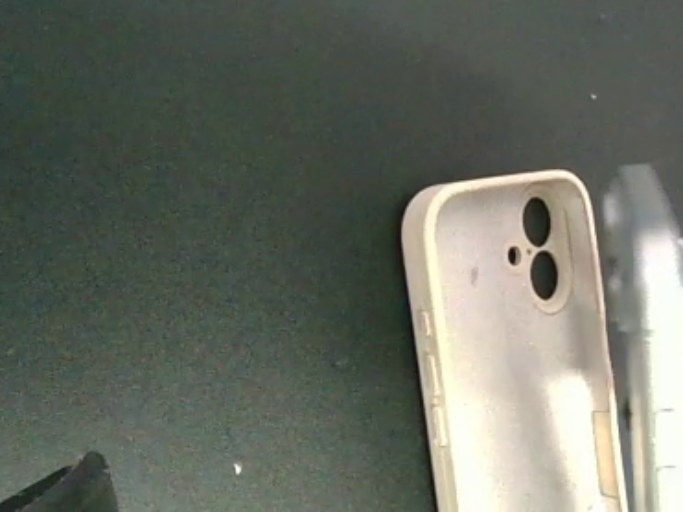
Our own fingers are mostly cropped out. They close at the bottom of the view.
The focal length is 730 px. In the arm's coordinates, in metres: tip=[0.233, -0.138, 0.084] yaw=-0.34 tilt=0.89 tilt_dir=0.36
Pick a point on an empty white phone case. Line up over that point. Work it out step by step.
Empty white phone case: at (523, 435)
Spot straight below the gripper: (168, 434)
Offset right in the image ≈ 0.115 m
Offset up in the image ≈ -0.012 m
Image right, in the arm's axes = (cos(yaw), sin(yaw)) = (cos(-0.34), sin(-0.34)) = (0.943, -0.333)
Image up, in the arm's axes = (-sin(yaw), cos(yaw)) = (0.333, 0.943)
Move = offset right * image right + offset up * image up = 0.115 * (0.943, -0.333) + (-0.012) * (0.333, 0.943) = (0.104, -0.050) m
Goal = tip + move = (0.233, -0.138) + (0.104, -0.050) = (0.337, -0.188) m
Length of the move = sqrt(0.104^2 + (-0.050)^2) = 0.115 m
Lined up to begin with (within 0.02 m)? 0.115 >= 0.02, so no
